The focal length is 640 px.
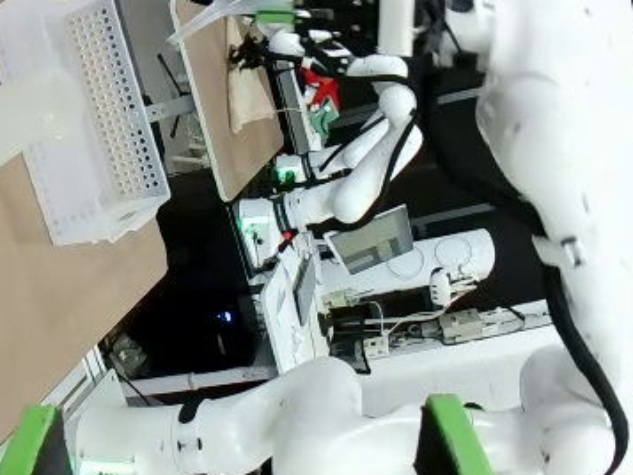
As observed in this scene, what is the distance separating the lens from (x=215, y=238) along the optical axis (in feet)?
6.42

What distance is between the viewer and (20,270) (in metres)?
0.58

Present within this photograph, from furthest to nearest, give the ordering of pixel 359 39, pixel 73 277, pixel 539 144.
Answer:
pixel 73 277
pixel 359 39
pixel 539 144

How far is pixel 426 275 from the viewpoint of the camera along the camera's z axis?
311.1 centimetres

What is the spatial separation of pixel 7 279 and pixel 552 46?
0.56 metres

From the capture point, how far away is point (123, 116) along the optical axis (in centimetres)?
80.1

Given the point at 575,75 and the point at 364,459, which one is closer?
the point at 575,75

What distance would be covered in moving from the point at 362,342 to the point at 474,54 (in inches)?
163.09

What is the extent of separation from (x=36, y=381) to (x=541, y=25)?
589 mm

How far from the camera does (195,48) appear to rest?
1.83 meters

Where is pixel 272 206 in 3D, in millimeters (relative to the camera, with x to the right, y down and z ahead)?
(-136, -96, 1986)

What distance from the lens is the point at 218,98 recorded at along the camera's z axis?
194.4 centimetres

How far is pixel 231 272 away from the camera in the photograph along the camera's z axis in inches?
77.63

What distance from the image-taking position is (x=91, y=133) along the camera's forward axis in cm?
79.2

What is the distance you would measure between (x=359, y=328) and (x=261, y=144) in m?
2.28

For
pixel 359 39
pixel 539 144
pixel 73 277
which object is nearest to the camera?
pixel 539 144

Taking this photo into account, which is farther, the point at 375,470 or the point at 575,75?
the point at 375,470

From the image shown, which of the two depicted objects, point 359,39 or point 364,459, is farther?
point 364,459

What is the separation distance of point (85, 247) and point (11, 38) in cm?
26.5

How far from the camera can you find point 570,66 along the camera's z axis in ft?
1.81

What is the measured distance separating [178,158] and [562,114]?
278.3 centimetres

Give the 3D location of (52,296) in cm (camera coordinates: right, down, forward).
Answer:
(-27.6, 6.3, 63.3)

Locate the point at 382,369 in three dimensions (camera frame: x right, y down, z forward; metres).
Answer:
(0.513, 1.007, 4.837)
